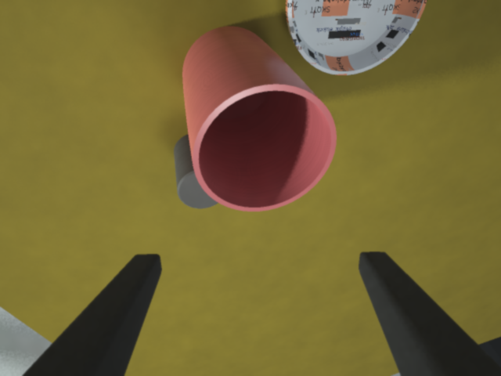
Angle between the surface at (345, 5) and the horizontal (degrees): 0°
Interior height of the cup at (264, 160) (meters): 0.115 m
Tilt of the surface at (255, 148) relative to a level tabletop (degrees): 89°
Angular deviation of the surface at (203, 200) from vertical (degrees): 90°
